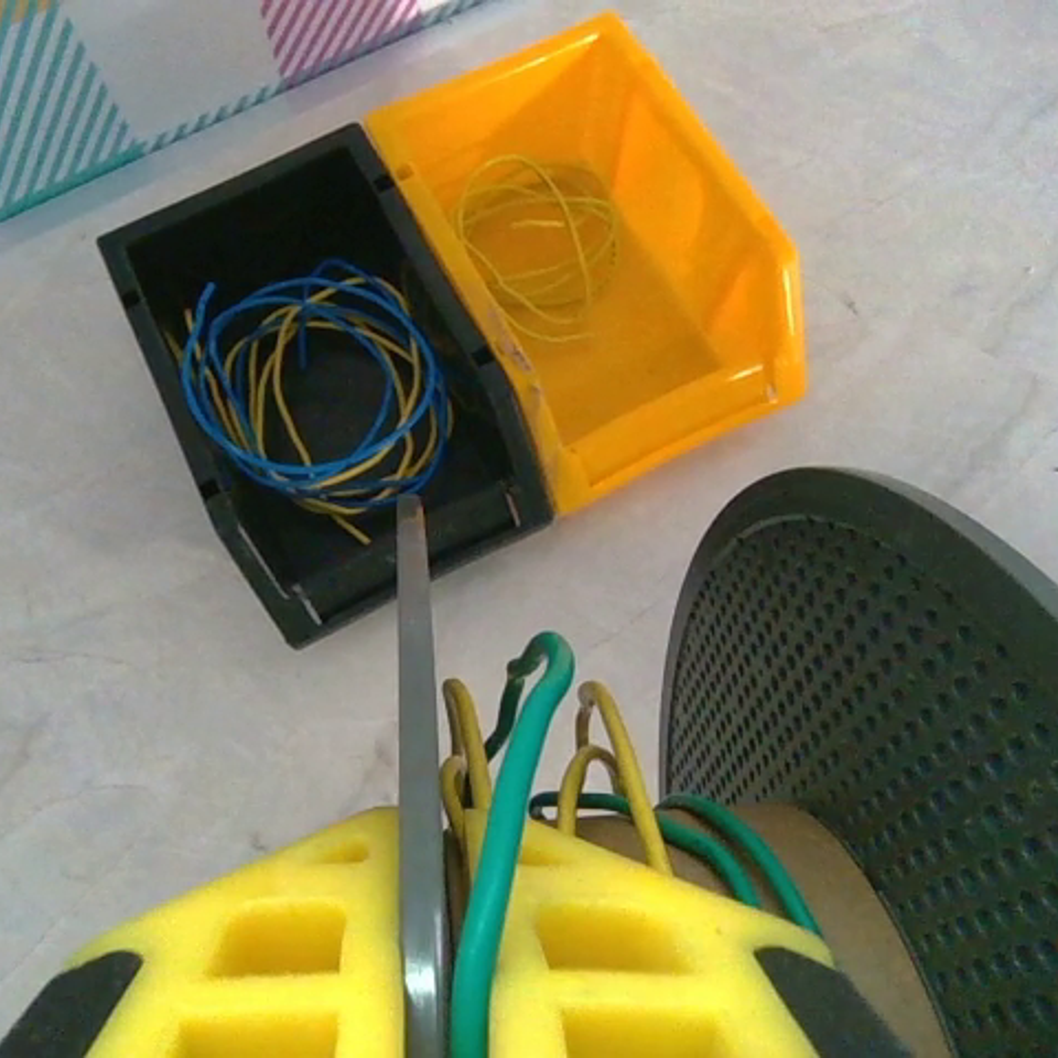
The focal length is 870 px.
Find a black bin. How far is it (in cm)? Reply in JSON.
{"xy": [322, 203], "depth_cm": 37.4}
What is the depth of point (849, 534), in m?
0.121
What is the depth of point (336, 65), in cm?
48.9
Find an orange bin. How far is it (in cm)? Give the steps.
Location: (684, 342)
Edges: (514, 55), (706, 440)
Size in pixels = √((706 - 514)² + (440 - 55)²) = 430 px
Actual size ≈ 18.2 cm
Depth = focal length · actual size / size in pixels = 870 · 18.2 / 430 = 36.8 cm
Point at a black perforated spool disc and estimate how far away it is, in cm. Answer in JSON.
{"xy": [880, 673], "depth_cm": 11.3}
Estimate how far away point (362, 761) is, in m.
0.363
